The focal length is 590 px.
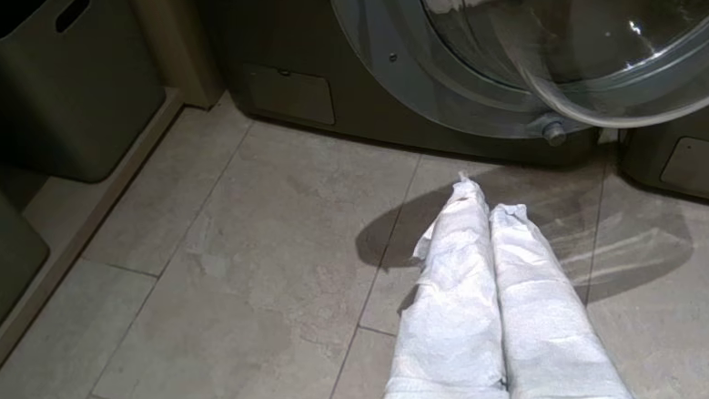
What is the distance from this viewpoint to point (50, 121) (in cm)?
98.6

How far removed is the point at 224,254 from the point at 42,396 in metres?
0.350

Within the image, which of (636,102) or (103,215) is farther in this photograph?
(103,215)

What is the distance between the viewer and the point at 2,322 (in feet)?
3.245

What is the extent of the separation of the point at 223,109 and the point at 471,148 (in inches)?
21.76

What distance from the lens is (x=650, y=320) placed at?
90.6 centimetres

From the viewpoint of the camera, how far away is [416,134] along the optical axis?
1150mm

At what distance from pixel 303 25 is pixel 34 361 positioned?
2.271ft

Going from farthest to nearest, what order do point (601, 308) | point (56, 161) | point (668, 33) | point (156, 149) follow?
point (156, 149)
point (56, 161)
point (601, 308)
point (668, 33)

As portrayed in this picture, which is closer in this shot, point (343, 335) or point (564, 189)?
point (343, 335)

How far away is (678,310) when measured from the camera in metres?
0.910

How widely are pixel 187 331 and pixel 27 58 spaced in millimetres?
456

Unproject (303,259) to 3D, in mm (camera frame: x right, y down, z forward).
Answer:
(-88, 106, 1067)

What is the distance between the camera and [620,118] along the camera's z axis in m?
0.569

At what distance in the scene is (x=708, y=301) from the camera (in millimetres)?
912

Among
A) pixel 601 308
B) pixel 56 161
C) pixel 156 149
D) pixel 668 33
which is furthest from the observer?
pixel 156 149

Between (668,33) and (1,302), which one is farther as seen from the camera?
(1,302)

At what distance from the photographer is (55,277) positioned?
1061 millimetres

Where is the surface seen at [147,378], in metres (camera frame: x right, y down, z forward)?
(-0.320, 0.281, 0.955)

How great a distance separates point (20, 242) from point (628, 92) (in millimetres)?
893

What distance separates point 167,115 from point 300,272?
0.474m

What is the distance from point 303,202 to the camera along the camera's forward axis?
1.151 meters

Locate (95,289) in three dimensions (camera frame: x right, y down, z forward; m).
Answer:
(-0.442, 0.156, 1.075)
